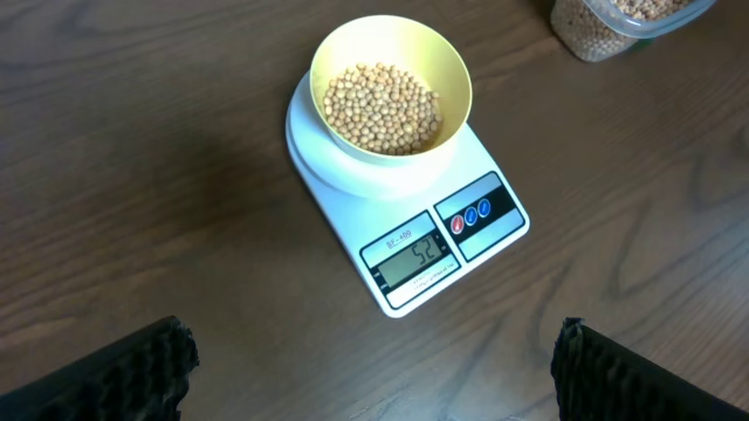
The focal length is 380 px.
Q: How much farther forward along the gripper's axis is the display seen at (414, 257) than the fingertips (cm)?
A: About 18.7 cm.
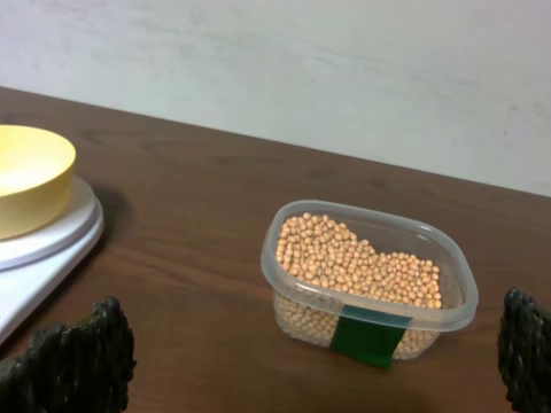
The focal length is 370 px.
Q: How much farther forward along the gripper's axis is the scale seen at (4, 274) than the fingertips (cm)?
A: About 14.9 cm.
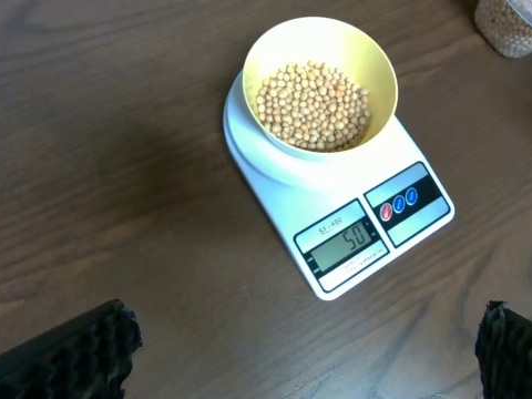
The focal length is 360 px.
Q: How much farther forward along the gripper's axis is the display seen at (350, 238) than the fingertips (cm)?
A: About 19.1 cm.
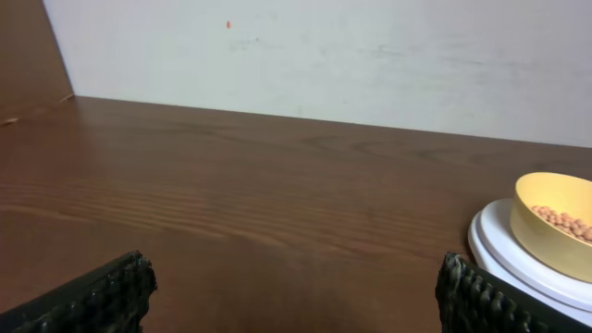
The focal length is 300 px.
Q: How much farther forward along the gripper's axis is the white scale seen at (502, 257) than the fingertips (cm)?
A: About 14.6 cm.
